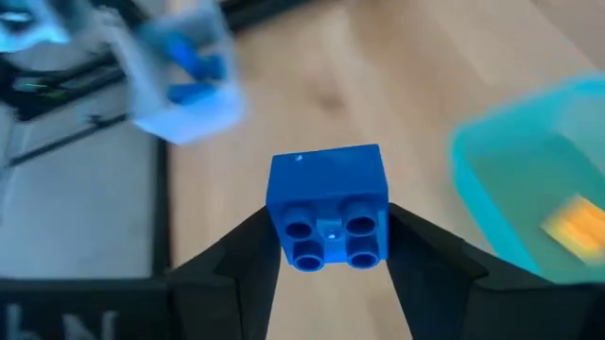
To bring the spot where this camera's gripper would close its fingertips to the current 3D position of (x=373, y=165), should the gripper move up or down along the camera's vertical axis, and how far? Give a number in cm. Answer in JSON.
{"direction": "up", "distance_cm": 1.9}

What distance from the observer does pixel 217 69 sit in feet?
1.421

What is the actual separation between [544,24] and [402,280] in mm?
397

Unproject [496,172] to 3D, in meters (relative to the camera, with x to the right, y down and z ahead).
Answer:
(0.182, 0.003, 0.282)

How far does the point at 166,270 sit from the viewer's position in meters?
0.335

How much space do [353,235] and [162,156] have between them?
0.384 meters

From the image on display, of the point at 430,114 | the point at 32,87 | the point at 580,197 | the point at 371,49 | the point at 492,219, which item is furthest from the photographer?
the point at 32,87

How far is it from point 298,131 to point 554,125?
250mm

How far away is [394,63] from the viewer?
37.2 cm

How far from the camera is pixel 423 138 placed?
12.58 inches

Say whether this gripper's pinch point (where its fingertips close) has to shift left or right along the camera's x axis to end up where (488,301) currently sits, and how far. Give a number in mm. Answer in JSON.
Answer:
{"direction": "right", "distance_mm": 23}

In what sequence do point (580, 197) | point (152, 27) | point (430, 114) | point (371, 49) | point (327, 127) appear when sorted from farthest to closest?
point (152, 27) → point (371, 49) → point (327, 127) → point (430, 114) → point (580, 197)

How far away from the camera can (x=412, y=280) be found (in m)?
0.082

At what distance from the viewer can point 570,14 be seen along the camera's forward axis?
333mm

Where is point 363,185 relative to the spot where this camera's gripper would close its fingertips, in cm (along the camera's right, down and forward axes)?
(0.7, -1.4, -2.5)

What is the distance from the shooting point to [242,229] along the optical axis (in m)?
0.085

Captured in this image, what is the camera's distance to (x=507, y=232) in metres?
0.216

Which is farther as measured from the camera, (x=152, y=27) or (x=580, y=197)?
(x=152, y=27)

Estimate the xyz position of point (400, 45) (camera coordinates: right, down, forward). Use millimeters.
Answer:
(126, -154, 383)

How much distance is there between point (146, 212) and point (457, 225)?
348 millimetres

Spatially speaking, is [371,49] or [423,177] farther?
[371,49]

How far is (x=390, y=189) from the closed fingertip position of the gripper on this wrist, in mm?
212

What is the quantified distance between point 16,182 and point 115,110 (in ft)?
0.636

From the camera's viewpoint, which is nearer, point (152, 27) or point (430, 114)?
point (430, 114)

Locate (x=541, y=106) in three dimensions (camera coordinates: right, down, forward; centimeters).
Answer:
(19.5, -5.1, 24.4)

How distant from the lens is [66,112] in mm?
522

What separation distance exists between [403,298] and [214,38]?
0.480m
